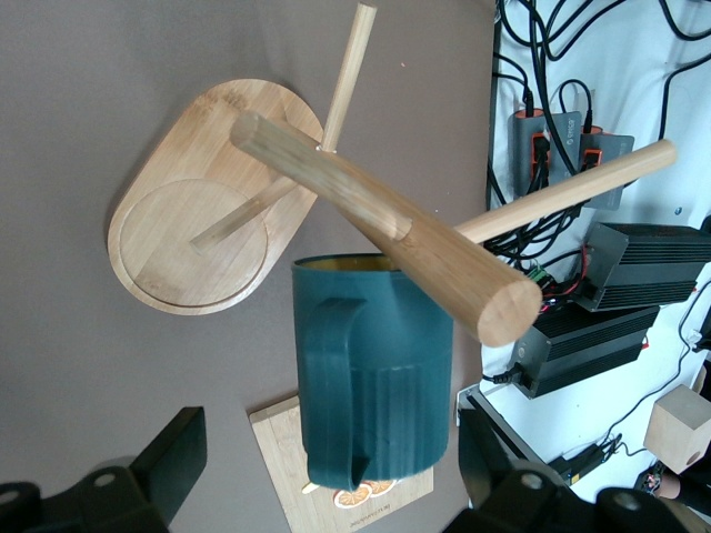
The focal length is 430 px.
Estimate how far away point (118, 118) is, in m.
0.310
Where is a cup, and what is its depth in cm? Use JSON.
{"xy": [373, 338], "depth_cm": 17.4}
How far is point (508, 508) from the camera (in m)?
0.096
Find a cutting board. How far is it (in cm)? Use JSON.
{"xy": [196, 177], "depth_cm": 34.2}
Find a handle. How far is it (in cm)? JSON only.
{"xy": [327, 391], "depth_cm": 16.7}
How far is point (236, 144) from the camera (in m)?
0.136
